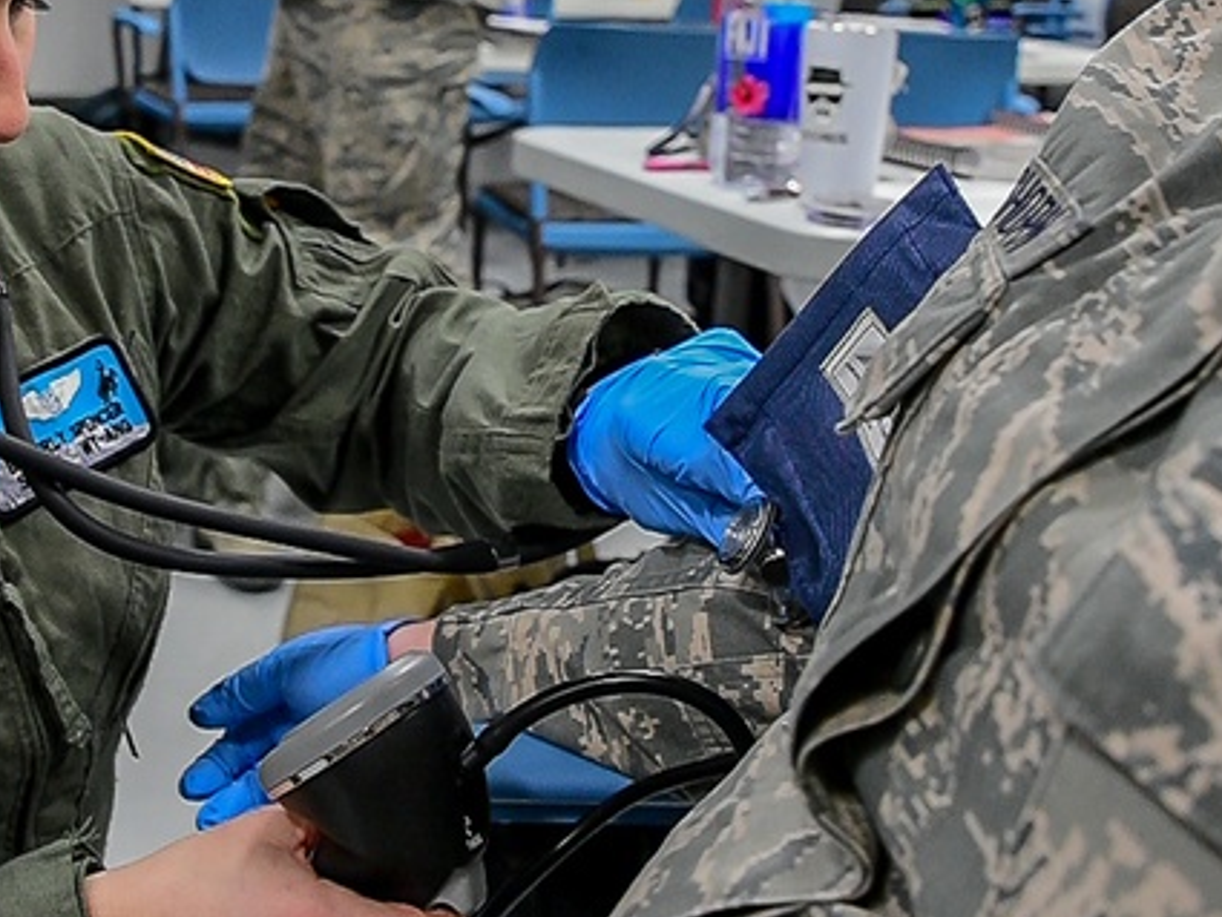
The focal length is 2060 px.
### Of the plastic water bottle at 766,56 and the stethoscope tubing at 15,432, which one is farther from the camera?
plastic water bottle

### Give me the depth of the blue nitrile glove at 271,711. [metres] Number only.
0.856

